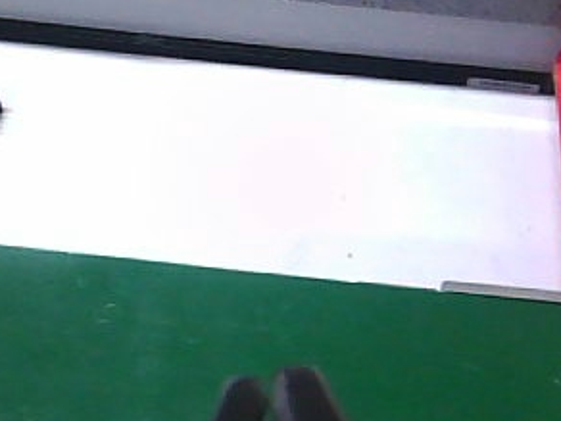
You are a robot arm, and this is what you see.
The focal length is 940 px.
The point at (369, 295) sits 35.3 cm from the camera.
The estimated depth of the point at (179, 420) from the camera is 32.3 cm.
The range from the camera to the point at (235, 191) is 46.8 cm.
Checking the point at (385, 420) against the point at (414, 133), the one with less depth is the point at (385, 420).
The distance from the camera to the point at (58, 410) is 32.3 cm.
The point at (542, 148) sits 48.9 cm from the camera.
